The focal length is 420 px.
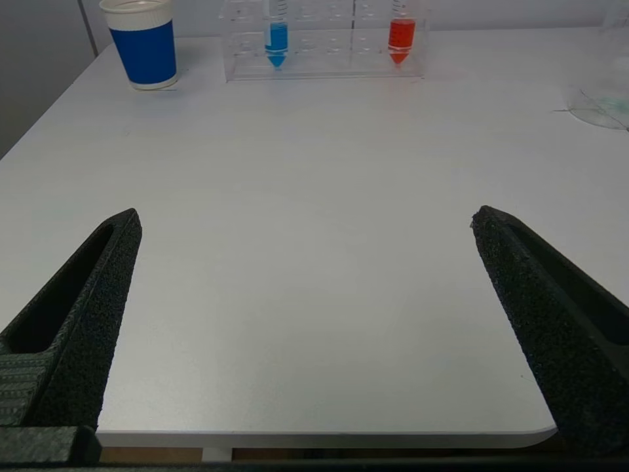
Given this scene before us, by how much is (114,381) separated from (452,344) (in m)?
0.187

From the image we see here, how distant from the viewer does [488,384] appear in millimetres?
227

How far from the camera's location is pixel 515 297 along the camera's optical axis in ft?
0.343

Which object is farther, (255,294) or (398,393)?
(255,294)

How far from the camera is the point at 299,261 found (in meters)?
0.289

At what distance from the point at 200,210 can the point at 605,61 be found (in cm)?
39.7

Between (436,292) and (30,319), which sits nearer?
(30,319)

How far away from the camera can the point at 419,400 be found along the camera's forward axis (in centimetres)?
22.0

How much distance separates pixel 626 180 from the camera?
0.362m

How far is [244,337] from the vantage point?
9.59 inches

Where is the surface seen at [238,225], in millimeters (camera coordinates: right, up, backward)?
(-58, 8, -313)

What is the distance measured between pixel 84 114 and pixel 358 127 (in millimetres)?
298

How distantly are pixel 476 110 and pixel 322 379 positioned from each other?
0.343 meters

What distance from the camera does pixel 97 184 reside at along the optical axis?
1.144 ft

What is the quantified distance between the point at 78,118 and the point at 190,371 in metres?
0.345

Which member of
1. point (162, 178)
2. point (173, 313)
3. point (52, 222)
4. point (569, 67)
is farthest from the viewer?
point (569, 67)

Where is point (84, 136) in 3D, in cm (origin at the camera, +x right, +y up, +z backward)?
(-23.3, 10.1, -40.7)

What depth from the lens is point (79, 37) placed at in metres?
0.668

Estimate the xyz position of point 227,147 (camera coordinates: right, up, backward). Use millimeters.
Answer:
(-83, 83, -392)

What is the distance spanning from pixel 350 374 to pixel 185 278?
0.123m

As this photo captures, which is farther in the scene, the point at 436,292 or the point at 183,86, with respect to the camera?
the point at 183,86

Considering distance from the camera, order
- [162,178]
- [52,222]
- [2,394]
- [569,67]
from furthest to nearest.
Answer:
1. [569,67]
2. [162,178]
3. [52,222]
4. [2,394]

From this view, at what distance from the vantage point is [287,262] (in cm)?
28.7
